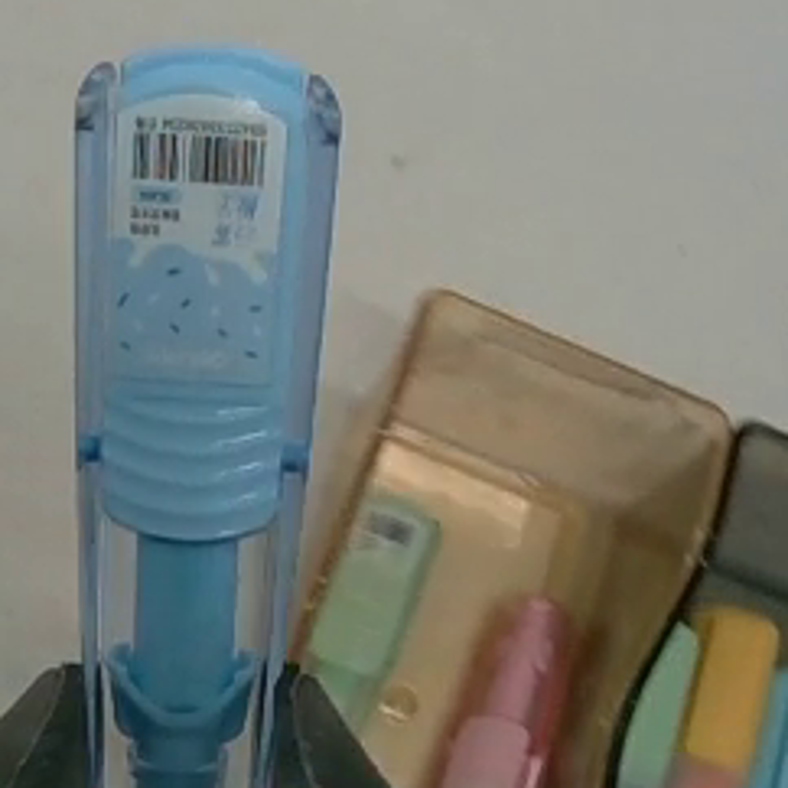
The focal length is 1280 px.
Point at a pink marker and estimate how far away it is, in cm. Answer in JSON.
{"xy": [499, 757], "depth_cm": 31.4}
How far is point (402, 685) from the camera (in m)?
0.33
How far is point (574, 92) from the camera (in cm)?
39.4
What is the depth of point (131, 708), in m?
0.14
